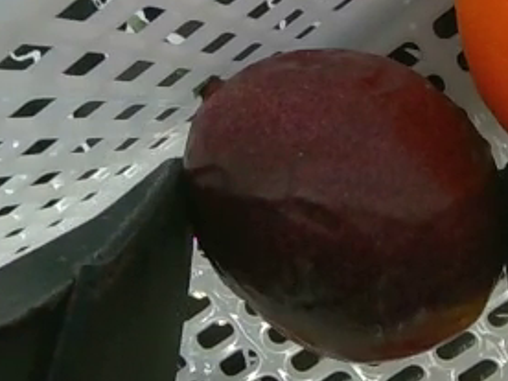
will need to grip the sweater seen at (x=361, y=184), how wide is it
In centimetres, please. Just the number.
Can't see any sweater
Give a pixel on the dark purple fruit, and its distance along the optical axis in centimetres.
(x=343, y=172), 12.1 cm
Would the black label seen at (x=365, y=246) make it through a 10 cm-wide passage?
No black label in view
